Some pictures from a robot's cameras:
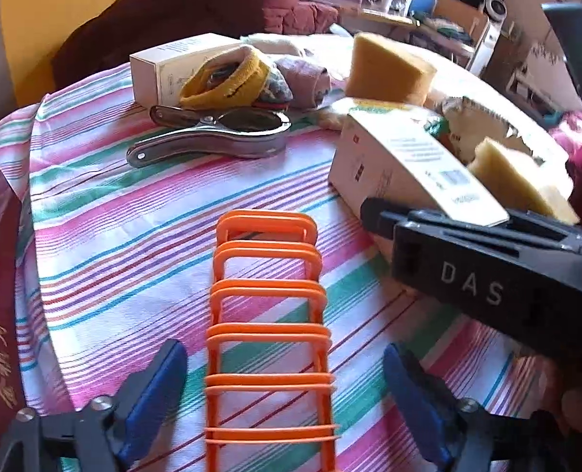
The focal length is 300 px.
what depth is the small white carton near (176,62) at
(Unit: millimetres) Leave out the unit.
202
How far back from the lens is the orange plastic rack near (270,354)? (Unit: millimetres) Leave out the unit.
118
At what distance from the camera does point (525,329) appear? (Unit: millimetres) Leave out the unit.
58
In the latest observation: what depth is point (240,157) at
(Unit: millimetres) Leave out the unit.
199
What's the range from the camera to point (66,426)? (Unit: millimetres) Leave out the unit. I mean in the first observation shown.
52
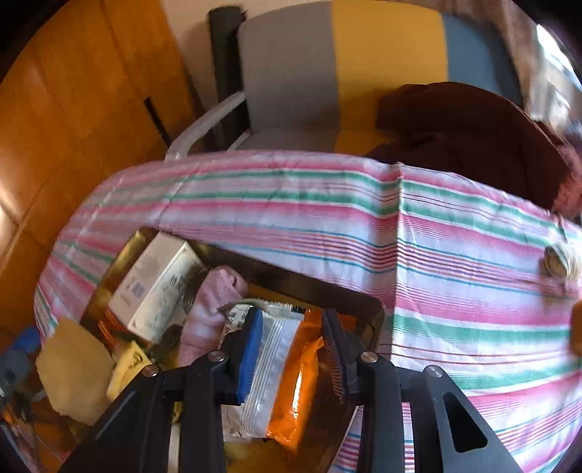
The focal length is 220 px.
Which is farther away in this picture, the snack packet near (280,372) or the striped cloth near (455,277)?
striped cloth
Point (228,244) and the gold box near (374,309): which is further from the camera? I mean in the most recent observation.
point (228,244)
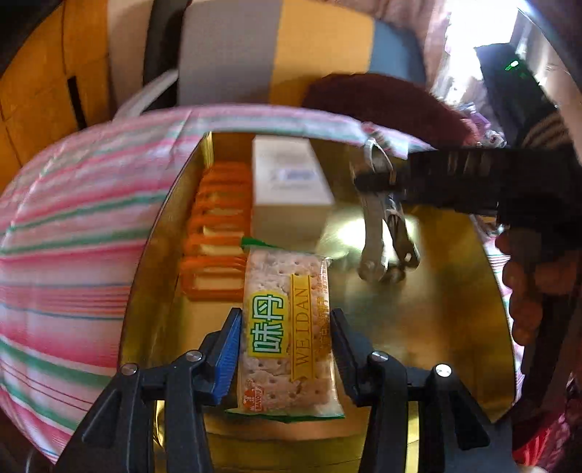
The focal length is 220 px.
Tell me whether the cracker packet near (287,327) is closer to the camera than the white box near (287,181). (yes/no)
Yes.
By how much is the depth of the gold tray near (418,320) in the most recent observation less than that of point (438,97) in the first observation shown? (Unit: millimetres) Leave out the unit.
119
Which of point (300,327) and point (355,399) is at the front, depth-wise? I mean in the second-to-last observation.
point (355,399)
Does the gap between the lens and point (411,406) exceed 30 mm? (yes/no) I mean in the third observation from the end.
Yes.
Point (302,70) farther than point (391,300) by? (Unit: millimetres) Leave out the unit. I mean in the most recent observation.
462
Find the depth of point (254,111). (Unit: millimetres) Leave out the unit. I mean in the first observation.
203
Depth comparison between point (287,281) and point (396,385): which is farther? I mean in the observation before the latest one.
point (287,281)
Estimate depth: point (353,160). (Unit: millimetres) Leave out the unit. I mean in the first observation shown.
167
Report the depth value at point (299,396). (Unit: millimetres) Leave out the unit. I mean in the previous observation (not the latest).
101
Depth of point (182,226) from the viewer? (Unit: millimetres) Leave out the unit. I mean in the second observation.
284
